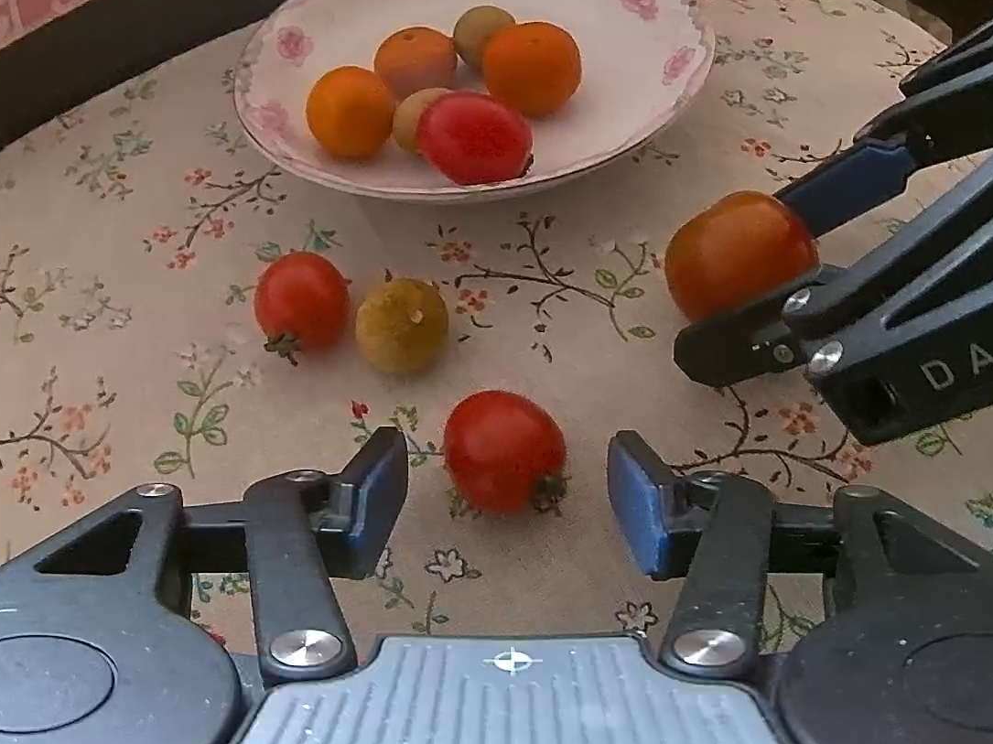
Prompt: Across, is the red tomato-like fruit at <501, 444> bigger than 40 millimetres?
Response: no

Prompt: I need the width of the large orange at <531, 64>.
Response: 35 millimetres wide.

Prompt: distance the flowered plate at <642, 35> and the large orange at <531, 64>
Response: I get 62 millimetres.

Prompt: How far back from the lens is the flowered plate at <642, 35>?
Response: About 261 millimetres.

